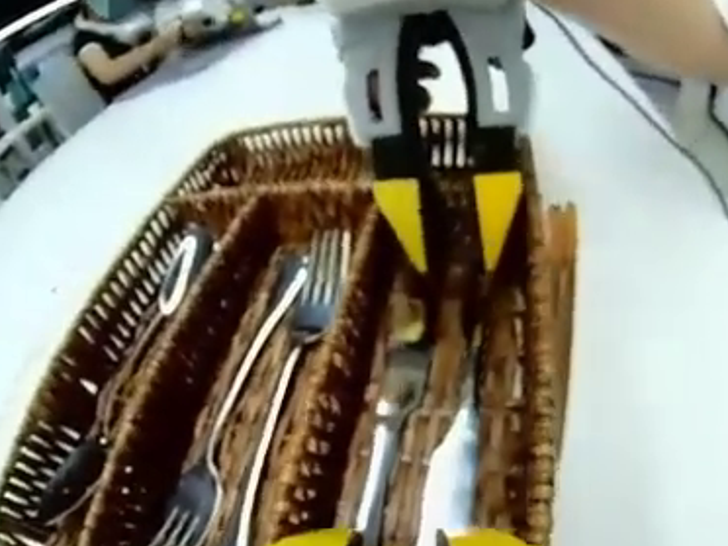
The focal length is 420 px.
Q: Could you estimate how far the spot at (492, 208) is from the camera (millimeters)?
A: 174mm
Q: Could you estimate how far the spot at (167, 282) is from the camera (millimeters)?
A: 257mm
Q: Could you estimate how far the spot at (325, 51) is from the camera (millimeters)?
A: 697mm
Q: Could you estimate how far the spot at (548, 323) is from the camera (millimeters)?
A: 143mm
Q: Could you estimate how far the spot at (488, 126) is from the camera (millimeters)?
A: 165mm
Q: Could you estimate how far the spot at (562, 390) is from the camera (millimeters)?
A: 175mm
